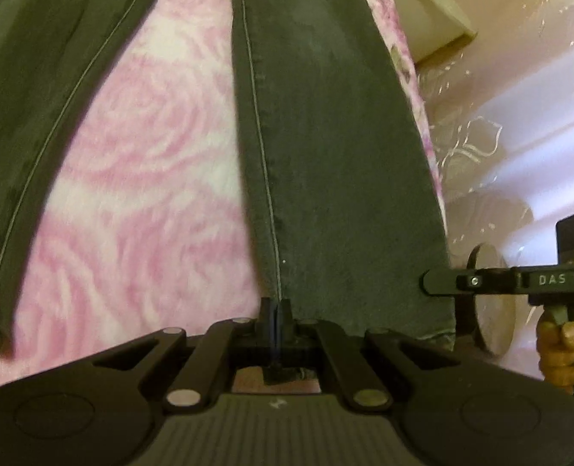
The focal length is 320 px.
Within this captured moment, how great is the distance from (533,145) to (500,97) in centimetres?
22.8

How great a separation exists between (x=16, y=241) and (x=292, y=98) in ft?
0.701

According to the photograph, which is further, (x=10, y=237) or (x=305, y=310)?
(x=305, y=310)

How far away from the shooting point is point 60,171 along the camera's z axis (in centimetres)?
14.4

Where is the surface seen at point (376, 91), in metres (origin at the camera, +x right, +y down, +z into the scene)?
(0.092, -0.144, 0.291)

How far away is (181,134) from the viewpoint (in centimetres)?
18.8

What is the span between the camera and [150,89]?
0.609 ft

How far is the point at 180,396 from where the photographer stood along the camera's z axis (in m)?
0.060

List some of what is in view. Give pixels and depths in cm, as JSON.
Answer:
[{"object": "fluffy pink rose-print blanket", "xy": [147, 196], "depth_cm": 16.7}, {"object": "dark grey denim jeans", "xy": [327, 136], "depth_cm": 24.0}]

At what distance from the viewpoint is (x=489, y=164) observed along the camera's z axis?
0.875m

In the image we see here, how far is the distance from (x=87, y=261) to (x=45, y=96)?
108 millimetres

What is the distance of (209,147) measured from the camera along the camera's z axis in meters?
0.195

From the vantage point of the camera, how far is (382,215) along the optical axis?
0.246 meters

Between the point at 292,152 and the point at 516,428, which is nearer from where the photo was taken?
the point at 516,428

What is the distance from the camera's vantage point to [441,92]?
3.545 ft

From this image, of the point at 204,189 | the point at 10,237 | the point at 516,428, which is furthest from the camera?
the point at 204,189

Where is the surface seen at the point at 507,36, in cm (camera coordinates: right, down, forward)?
(84.0, -73.9, 80.1)

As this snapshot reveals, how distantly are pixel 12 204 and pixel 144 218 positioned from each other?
0.078 m
